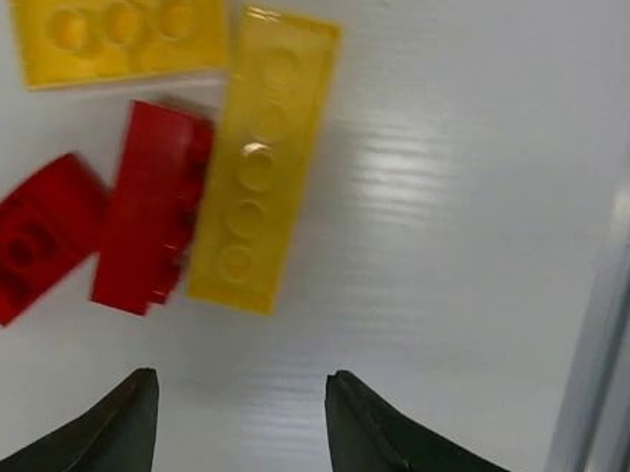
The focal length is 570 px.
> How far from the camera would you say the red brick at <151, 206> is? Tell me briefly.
Its depth is about 6.8 in.
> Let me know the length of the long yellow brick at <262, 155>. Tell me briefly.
Best guess, 3.7 in.
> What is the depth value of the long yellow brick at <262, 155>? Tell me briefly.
Roughly 7.2 in from the viewpoint.
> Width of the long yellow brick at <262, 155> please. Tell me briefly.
1.2 in, roughly.
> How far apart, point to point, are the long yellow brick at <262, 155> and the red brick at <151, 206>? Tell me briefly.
Around 1.6 in, point to point.
